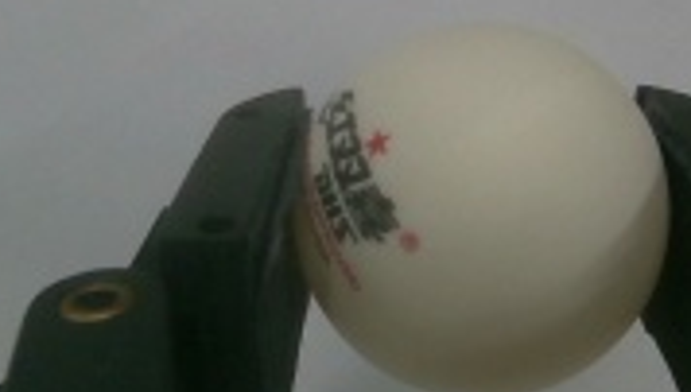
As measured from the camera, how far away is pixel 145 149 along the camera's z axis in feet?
0.566

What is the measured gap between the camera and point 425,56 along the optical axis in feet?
0.241

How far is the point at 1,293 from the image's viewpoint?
0.513 feet

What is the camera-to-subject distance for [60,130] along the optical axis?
171 mm

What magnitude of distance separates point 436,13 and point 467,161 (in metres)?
0.141

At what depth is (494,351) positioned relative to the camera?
2.82 inches

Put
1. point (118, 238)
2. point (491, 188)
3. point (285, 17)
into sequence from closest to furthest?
point (491, 188) → point (118, 238) → point (285, 17)

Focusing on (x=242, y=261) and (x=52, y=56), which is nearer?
(x=242, y=261)

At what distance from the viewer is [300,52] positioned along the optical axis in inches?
7.43

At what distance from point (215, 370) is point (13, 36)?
0.127 m

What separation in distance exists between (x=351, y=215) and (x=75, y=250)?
103mm

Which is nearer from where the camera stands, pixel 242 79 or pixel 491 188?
pixel 491 188

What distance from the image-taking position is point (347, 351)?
0.163 m

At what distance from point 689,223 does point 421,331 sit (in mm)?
26

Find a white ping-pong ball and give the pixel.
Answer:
(483,207)

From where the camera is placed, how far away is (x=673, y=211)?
3.05 inches

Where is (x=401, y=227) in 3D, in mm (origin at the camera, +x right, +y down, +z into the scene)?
(5, 2, 69)

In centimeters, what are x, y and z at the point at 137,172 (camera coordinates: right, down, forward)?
(-4.1, -0.5, 17.0)
